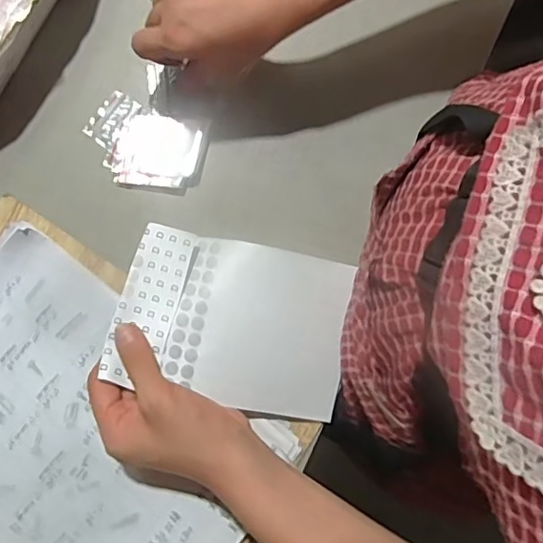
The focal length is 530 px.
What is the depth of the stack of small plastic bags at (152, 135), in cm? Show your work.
Endpoints: (84, 126), (198, 173)
Physical size ≈ 10.7 cm
Size in the image = √((198 − 84)² + (173 − 126)²) = 123 px
Depth = focal length × physical size / size in the image = 530 × 10.7 / 123 = 46.1 cm
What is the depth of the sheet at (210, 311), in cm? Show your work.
Endpoints: (112, 317), (340, 363)
Physical size ≈ 17.9 cm
Size in the image = √((340 − 112)² + (363 − 317)²) = 233 px
Depth = focal length × physical size / size in the image = 530 × 17.9 / 233 = 40.7 cm
